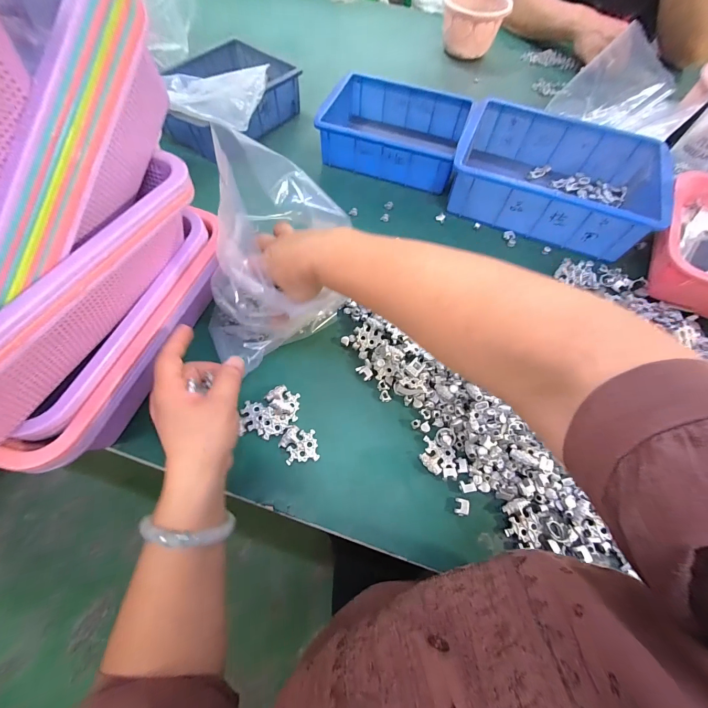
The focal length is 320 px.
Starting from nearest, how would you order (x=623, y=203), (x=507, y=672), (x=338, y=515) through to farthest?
(x=507, y=672), (x=338, y=515), (x=623, y=203)

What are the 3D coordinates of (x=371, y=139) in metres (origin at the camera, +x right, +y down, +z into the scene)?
(0.028, -0.340, 0.501)

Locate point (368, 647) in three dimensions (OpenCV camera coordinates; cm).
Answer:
(1.0, 19.1, 20.6)

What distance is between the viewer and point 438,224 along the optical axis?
0.51m

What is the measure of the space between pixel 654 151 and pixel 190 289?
0.69 m

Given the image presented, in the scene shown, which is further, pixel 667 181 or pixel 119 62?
pixel 667 181

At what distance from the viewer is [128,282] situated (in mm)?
295

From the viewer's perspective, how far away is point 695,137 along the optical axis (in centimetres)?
45.6

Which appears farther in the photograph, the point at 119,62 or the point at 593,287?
the point at 593,287

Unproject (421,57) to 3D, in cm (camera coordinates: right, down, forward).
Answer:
(15.6, -68.5, 73.3)

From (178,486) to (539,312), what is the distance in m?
0.27

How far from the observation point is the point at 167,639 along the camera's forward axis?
228mm

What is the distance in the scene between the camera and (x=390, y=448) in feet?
1.15

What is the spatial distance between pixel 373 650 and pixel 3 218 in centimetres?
34.4

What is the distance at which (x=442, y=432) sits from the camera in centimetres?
35.5

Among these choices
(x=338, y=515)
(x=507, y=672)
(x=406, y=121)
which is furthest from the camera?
(x=406, y=121)

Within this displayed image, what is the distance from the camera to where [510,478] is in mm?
337

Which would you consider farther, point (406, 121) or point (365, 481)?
point (406, 121)

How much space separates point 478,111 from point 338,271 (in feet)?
1.50

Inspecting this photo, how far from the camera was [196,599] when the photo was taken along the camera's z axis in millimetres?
250

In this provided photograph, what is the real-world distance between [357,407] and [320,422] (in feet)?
0.15

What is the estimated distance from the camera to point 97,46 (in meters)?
0.20

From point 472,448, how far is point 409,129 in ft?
1.97
